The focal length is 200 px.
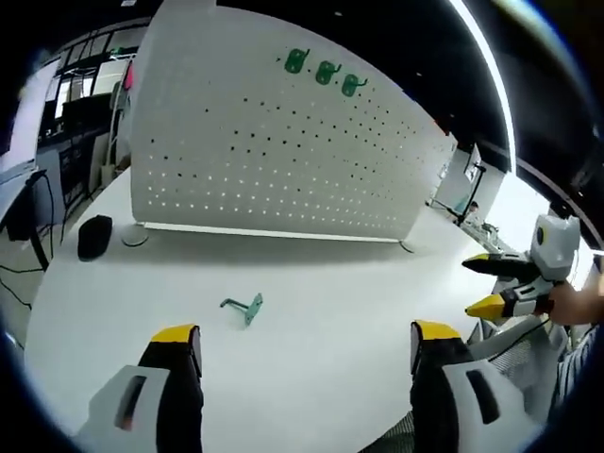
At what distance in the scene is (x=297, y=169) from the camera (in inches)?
13.04

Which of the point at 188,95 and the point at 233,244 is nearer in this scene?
the point at 188,95

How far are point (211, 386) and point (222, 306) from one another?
4.06 inches

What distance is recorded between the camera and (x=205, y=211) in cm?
30.8

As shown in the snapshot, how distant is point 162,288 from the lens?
0.660 feet

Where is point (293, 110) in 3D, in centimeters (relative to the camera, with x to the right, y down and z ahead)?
(-1.5, -18.9, 26.9)

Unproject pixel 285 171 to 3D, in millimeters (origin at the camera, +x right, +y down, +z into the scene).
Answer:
(-31, -103, 325)

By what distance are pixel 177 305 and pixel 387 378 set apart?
0.274 metres

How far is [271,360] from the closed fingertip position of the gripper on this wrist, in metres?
0.107

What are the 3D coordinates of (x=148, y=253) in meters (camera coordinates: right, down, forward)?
(-0.234, 0.031, 0.234)

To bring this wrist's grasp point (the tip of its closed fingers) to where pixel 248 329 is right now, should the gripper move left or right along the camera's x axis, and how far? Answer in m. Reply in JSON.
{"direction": "left", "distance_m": 0.061}

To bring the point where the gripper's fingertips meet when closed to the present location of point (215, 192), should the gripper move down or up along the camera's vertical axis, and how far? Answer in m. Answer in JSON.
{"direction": "up", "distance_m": 0.116}

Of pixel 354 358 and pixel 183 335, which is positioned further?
pixel 354 358

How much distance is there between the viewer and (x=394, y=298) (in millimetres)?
336

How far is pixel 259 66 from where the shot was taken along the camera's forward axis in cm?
20.7

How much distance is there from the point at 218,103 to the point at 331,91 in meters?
0.179

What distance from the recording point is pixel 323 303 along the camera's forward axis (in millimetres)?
280

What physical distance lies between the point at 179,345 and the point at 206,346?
12.2 centimetres

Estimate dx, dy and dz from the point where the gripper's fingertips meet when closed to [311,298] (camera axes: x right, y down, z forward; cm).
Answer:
(1.4, 4.6, 15.6)

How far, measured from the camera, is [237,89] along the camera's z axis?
219 millimetres

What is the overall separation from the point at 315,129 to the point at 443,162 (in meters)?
0.439

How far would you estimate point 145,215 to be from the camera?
262 mm

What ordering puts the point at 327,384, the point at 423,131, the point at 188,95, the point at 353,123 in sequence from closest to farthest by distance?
the point at 327,384 → the point at 188,95 → the point at 353,123 → the point at 423,131

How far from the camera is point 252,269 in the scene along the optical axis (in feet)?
0.964

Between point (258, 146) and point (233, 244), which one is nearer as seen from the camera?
point (258, 146)

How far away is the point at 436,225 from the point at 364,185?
3.312 feet

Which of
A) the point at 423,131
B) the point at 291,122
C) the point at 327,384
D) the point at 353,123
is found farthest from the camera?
the point at 423,131
